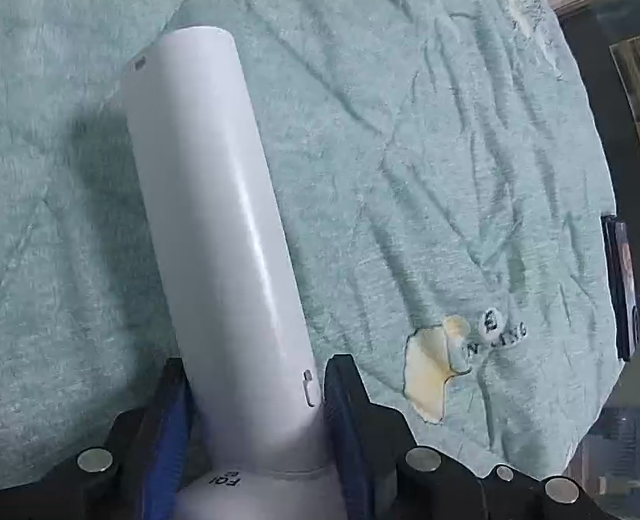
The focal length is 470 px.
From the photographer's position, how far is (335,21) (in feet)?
0.732

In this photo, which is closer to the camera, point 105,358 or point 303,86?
point 105,358

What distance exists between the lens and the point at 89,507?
0.197 feet

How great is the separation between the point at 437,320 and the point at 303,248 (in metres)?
0.092

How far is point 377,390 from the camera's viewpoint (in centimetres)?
20.2

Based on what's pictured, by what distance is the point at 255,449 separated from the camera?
0.099m

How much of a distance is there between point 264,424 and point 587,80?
2919 mm

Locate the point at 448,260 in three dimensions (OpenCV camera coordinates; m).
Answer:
(0.070, 0.000, 0.252)

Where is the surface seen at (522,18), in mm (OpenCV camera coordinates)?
(239, -269, 452)

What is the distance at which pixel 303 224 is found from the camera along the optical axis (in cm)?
18.8

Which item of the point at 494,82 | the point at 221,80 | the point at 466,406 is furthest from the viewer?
the point at 494,82

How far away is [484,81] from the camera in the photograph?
1.057ft

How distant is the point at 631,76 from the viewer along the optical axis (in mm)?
2099

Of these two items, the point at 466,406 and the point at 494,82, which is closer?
the point at 466,406

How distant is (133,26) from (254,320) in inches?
4.86

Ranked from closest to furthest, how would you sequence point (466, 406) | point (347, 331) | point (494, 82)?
point (347, 331) < point (466, 406) < point (494, 82)

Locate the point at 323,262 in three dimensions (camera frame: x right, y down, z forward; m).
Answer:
(0.001, 0.001, 0.192)

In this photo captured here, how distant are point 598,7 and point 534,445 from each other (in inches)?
113.04

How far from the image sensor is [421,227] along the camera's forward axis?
239 mm

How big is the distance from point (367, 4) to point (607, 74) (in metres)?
2.715

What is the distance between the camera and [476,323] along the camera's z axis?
261mm

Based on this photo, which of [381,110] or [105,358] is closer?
[105,358]

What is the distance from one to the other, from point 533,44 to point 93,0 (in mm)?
470
